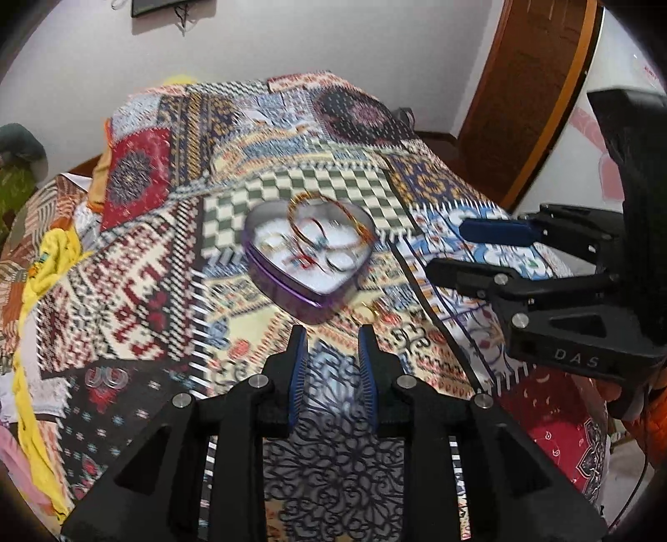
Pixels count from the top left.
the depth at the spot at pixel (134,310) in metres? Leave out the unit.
0.157

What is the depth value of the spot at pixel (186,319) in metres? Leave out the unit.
0.167

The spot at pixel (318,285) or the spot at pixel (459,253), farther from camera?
spot at pixel (459,253)

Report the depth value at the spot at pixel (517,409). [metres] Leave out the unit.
0.121

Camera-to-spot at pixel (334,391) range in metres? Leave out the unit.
0.138

